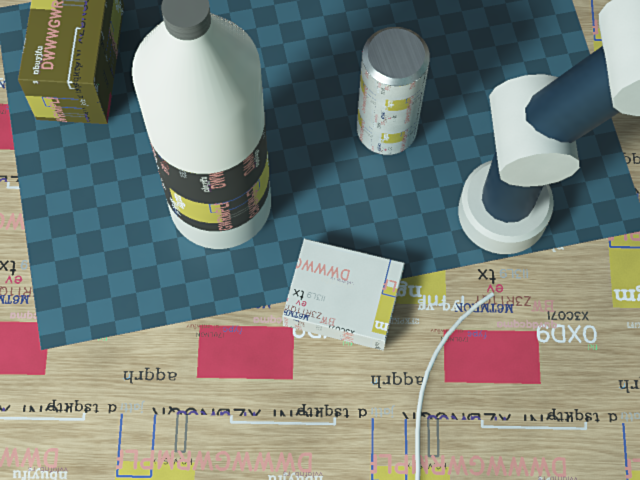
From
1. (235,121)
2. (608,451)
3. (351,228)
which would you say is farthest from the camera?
(351,228)

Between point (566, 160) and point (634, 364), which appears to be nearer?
point (566, 160)

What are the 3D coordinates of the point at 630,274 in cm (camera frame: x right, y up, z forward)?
(26.3, -2.9, 103.2)

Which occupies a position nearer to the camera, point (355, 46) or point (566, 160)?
point (566, 160)

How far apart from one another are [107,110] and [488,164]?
1.106 ft

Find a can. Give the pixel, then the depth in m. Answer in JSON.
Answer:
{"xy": [391, 89], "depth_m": 0.954}

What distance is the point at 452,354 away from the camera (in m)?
1.00

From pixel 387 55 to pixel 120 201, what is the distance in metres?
0.27

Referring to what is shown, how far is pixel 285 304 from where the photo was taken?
1020 millimetres

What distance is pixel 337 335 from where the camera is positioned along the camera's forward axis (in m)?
1.00

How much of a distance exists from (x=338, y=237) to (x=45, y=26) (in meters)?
0.31

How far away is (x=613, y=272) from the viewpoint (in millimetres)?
1032

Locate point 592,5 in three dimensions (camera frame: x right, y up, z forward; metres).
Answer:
(0.253, 0.217, 1.128)

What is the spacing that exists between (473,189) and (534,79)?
0.16 meters

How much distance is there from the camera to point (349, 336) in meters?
0.99

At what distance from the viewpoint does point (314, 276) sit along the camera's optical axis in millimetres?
999

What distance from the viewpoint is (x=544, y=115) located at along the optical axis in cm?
85.9

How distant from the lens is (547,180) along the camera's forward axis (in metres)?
0.91
